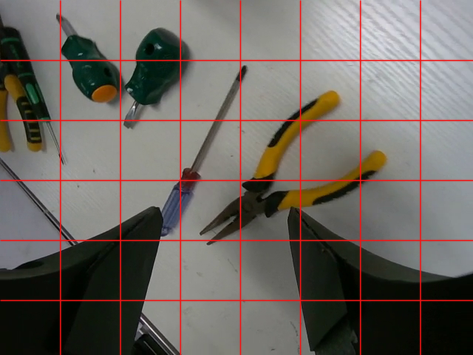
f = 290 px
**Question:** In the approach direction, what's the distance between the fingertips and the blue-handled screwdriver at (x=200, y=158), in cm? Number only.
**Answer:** 9

